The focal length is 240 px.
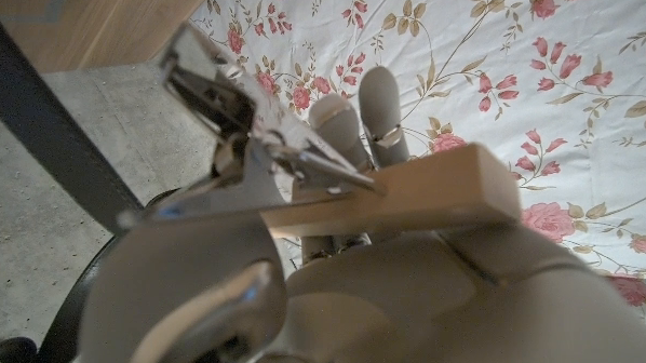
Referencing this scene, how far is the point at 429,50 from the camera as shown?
16.20 inches

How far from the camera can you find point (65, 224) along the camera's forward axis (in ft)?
1.817

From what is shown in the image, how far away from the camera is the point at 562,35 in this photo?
1.072ft

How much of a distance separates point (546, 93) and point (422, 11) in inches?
8.67

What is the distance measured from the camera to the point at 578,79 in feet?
1.100

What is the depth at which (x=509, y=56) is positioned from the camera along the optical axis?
0.363m

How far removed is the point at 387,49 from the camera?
0.443 meters

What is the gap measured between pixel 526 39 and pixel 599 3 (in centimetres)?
7.1

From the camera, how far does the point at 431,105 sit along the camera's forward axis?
446mm

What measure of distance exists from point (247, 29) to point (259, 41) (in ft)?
0.126

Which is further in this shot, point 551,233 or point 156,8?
point 156,8

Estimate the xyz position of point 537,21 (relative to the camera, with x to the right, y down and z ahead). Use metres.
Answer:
(0.297, -0.204, 0.333)

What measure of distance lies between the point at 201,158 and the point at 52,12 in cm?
46.2

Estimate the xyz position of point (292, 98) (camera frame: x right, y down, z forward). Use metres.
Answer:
(-0.076, -0.187, 0.597)

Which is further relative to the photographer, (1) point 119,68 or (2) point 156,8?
(1) point 119,68

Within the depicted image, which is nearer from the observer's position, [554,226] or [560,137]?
[560,137]

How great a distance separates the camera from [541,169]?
399 mm

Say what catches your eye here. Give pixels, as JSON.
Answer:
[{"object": "slat", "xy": [406, 197]}]
